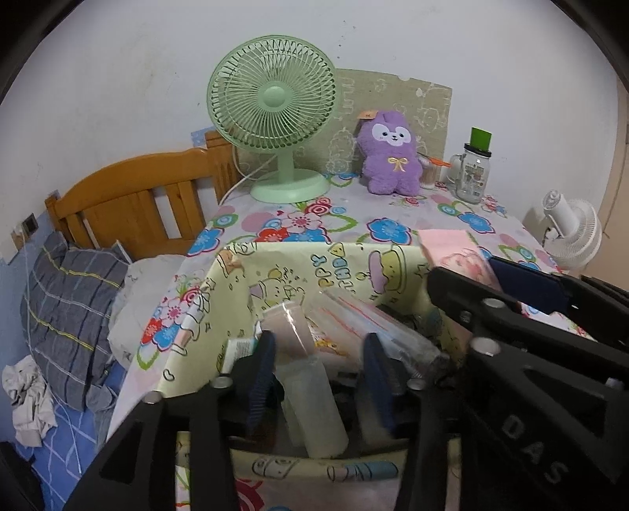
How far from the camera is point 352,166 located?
0.585 metres

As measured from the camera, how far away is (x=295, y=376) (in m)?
0.121

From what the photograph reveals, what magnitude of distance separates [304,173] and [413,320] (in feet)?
1.433

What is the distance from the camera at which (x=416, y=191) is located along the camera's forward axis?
0.483 m

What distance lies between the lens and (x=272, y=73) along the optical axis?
26.5cm

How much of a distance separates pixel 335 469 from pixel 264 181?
0.531 m

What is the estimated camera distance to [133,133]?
0.457 m

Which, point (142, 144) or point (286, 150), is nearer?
point (286, 150)

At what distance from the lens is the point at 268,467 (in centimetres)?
7.0

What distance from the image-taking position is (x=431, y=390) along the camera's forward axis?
6.8 centimetres

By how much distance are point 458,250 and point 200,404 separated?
140mm

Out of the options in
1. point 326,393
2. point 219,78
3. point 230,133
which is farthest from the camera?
point 230,133

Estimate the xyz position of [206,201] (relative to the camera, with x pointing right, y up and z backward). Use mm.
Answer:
(-319, 212, -631)

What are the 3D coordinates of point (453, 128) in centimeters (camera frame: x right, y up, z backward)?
(37.1, 39.7, -49.3)

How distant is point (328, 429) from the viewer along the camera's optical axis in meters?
0.112

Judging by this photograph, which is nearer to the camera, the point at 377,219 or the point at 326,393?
the point at 326,393

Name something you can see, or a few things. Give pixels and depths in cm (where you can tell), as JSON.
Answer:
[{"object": "yellow cartoon-print fabric box", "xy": [299, 267], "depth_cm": 18.8}, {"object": "wooden headboard", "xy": [134, 200], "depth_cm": 57.5}, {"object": "checked pillow", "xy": [67, 315]}]

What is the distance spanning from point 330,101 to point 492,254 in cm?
37.4
